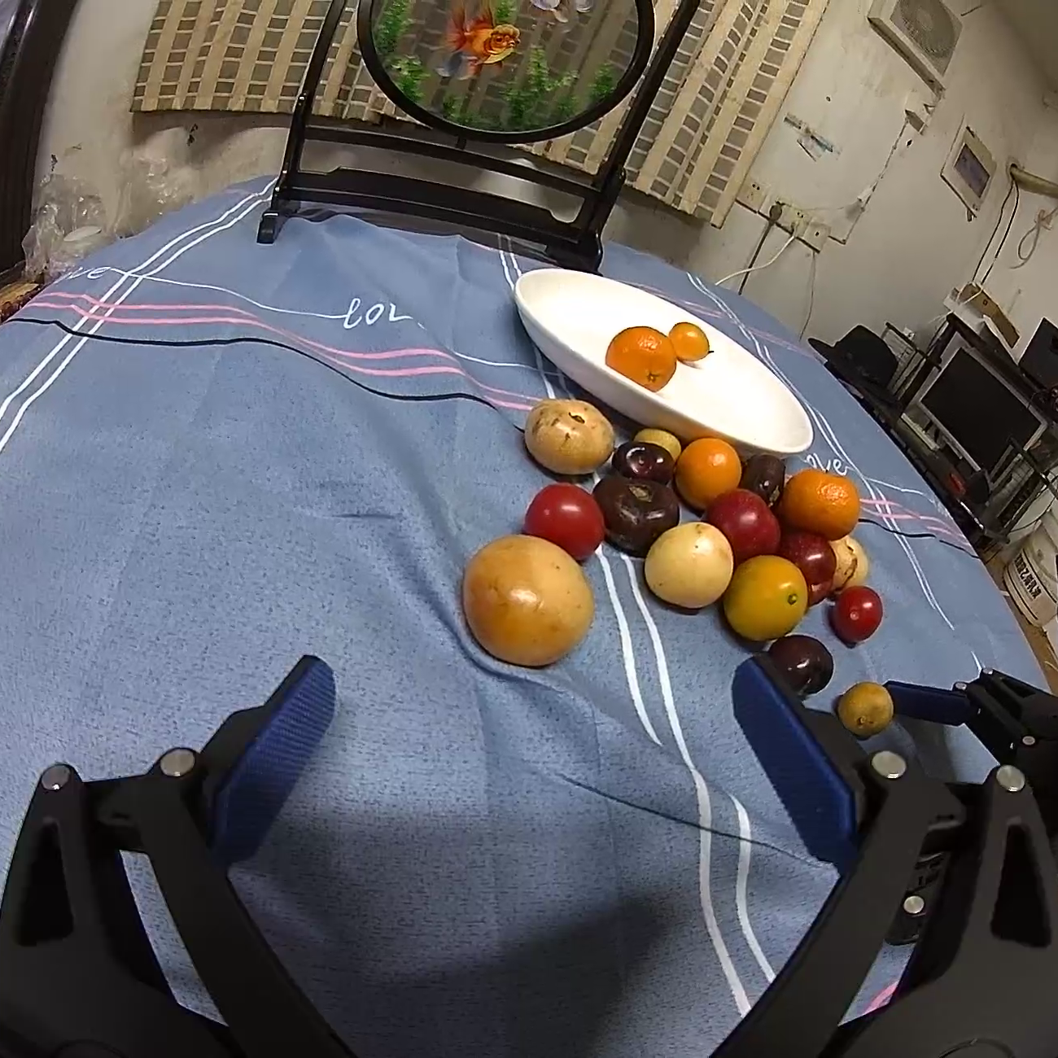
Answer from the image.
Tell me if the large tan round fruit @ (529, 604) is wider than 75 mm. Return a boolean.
False
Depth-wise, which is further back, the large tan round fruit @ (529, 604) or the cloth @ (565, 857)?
The large tan round fruit is more distant.
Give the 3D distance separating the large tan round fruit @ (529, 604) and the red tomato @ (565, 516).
53 mm
